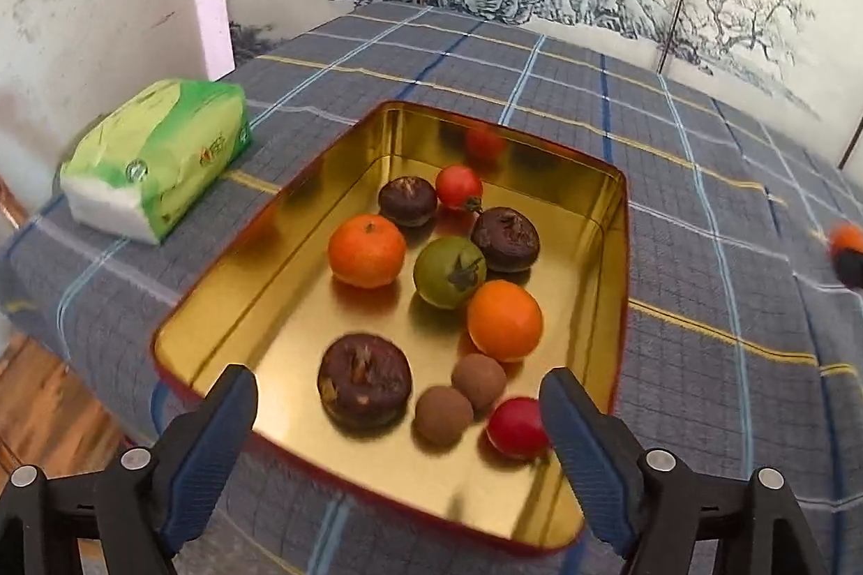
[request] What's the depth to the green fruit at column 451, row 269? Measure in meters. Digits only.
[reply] 0.205
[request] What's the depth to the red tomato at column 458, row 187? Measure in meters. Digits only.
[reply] 0.265
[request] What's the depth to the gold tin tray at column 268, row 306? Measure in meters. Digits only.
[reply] 0.224
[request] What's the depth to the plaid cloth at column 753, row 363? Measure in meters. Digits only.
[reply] 0.206
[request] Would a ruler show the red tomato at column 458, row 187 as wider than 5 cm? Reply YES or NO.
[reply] NO
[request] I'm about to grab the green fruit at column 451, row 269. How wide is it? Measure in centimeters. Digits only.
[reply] 3.7
